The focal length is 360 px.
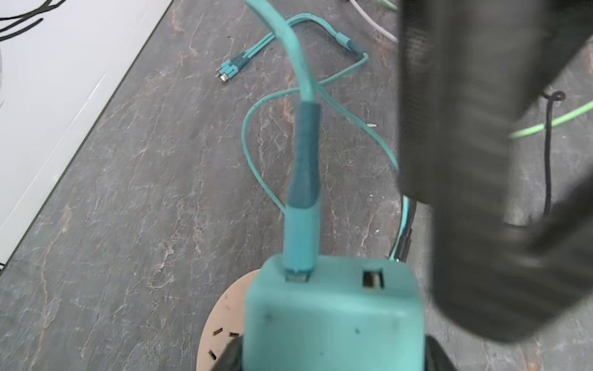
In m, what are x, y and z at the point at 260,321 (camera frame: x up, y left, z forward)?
(-0.027, 0.007, 0.082)

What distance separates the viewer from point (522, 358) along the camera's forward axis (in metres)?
0.205

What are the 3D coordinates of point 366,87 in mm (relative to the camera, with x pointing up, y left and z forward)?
(87, -68, 328)

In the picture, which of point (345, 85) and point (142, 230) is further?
point (142, 230)

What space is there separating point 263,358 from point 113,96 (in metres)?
0.516

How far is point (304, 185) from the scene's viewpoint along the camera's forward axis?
0.271 ft

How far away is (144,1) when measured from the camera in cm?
56.0

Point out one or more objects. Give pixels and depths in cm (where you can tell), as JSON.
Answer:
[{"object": "held charger", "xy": [332, 355], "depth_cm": 8.0}, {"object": "teal cable", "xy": [302, 79]}]

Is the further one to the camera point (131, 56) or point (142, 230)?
point (131, 56)

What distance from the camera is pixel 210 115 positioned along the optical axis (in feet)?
1.345

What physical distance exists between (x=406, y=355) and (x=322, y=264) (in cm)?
2.7

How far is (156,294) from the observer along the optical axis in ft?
1.134

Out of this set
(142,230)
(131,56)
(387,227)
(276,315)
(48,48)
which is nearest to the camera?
(276,315)

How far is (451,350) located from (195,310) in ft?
0.668

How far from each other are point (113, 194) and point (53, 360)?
0.153 m

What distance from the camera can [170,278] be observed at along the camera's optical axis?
13.64 inches

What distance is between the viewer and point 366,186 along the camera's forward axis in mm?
290

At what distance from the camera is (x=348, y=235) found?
28.2 centimetres
